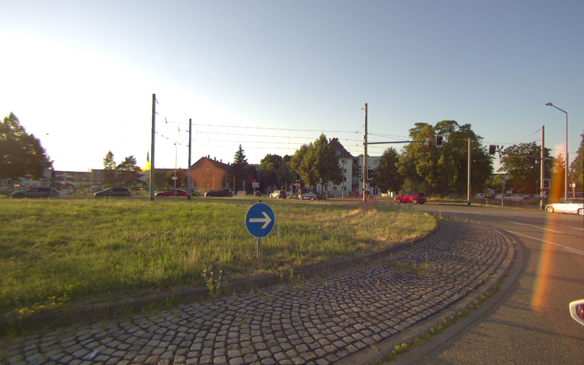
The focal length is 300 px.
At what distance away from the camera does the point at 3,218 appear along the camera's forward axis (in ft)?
29.7

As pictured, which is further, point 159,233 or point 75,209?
point 75,209

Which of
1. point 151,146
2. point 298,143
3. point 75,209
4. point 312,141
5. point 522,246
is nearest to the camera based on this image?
point 522,246

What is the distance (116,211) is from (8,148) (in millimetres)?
63226

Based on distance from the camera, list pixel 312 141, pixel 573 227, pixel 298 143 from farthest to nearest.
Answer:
pixel 298 143 → pixel 312 141 → pixel 573 227

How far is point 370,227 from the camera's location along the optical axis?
359 inches

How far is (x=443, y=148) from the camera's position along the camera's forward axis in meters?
45.3

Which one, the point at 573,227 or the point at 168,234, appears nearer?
the point at 168,234

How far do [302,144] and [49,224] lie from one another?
208 ft

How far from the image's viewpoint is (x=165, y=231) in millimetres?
7134

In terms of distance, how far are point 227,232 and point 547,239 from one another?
9552mm

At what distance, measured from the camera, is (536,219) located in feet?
52.1

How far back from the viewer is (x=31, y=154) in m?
55.5

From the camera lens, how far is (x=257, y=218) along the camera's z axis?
522 centimetres

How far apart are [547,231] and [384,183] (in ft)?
163

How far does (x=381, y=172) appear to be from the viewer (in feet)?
199

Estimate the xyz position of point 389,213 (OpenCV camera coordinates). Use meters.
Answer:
(4.64, 1.35, 14.54)

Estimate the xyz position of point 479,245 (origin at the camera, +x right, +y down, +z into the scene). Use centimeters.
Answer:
(458, 144, 741)

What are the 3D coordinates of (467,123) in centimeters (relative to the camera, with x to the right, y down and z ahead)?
(2968, -1009, 5121)

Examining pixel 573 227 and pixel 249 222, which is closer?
pixel 249 222

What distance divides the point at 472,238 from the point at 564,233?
4973mm

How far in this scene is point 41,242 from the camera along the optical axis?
5.81 meters

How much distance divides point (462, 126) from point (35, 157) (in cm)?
7737
